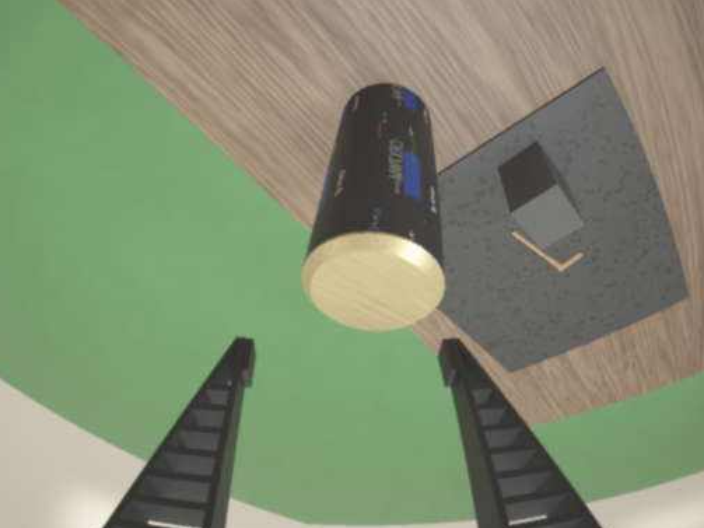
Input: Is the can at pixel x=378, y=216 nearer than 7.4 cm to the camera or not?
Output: nope
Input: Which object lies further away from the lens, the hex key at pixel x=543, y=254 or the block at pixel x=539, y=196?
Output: Comparing the hex key at pixel x=543, y=254 with the block at pixel x=539, y=196, the object at greater depth is the hex key.
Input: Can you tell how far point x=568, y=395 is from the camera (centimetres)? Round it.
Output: Point x=568, y=395 has a depth from the camera of 47 cm.
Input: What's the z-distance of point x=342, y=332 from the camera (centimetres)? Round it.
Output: Point x=342, y=332 is at a depth of 153 cm.
